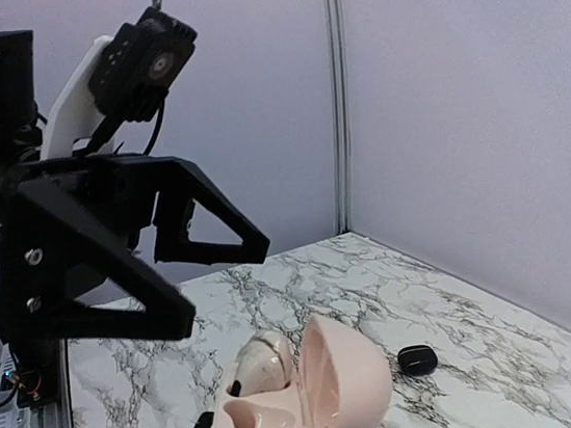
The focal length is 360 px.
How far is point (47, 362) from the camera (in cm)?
46.8
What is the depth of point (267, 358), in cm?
8.6
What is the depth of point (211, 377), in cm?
46.0
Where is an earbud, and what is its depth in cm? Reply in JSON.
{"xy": [264, 369], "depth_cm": 8.4}
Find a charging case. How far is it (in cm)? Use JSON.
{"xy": [333, 403], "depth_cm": 6.4}
